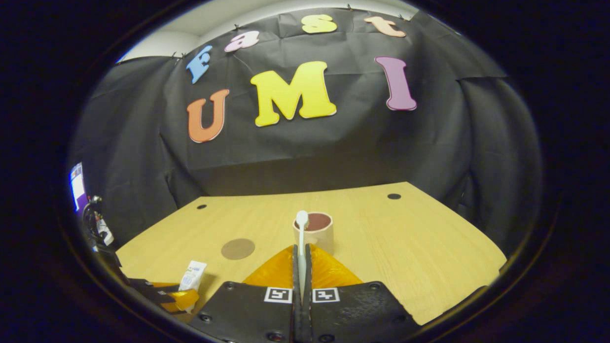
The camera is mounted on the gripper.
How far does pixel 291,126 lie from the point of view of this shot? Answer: 62.5 centimeters.
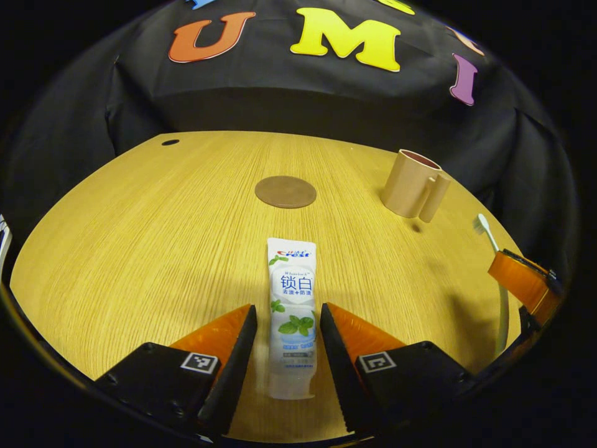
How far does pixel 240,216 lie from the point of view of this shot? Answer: 23.6 centimeters.
